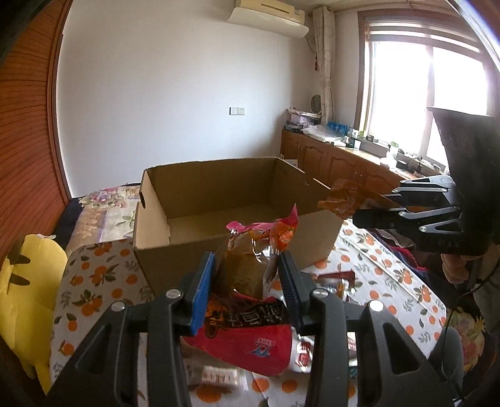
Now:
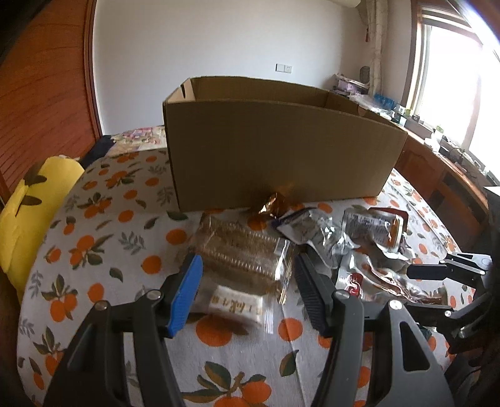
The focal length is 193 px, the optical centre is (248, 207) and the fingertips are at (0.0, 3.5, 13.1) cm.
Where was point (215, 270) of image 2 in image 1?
[199, 355]
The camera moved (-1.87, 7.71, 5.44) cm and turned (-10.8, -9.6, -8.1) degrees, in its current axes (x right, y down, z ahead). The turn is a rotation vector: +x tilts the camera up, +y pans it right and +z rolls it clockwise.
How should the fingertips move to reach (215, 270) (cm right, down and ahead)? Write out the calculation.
In image 1: (199, 355)
Lens distortion: too large to triangulate
Depth: about 14.8 cm
Right of the camera: about -2.7 cm
Down from the camera: about 5.1 cm
Offset = (right, down, depth) - fingertips = (-2.7, 5.1, 14.8) - (0.0, 3.5, 13.1) = (-2.7, 1.6, 1.7) cm
Would the fingertips close on that exact spot? no
